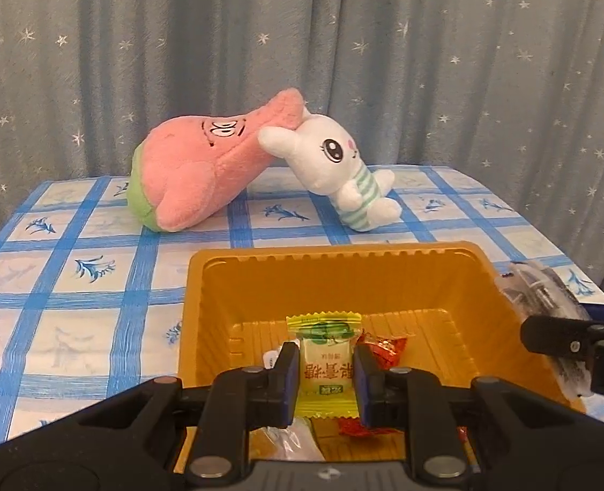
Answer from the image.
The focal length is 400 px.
### Taking pixel x=73, y=424 as the closer one, how much farther is pixel x=341, y=389?
1. 8 cm
2. 15 cm
3. 4 cm
1. 8 cm

### What's the z-distance of pixel x=155, y=441 from the camera?
1. 4 cm
2. 7 cm
2. 7 cm

### What distance is pixel x=527, y=13 from the camera at?
1. 31 cm
2. 123 cm
3. 62 cm
3. 62 cm

### Looking at this photo, what's the depth of pixel x=487, y=123?
1. 77 cm
2. 284 cm
3. 148 cm
1. 77 cm

### Could you estimate how far pixel x=247, y=155 is from the camera?
1. 46 cm
2. 82 cm
1. 46 cm

